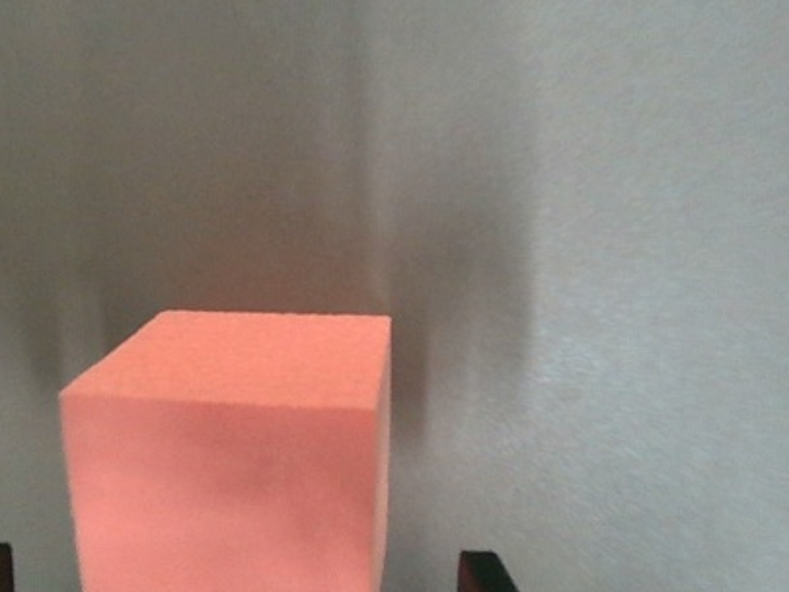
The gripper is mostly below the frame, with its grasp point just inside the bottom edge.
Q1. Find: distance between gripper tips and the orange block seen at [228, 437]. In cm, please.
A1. 5.4

